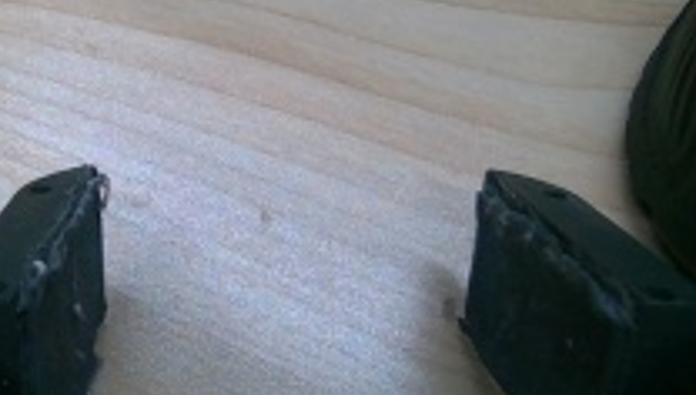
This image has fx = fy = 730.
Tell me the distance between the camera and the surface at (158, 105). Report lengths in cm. 12.3
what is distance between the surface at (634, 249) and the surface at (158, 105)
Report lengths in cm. 7.8
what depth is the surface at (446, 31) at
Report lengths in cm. 14.0
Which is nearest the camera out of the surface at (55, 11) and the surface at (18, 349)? surface at (18, 349)
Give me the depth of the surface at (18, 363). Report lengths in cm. 6.2
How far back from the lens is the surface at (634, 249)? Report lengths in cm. 7.8
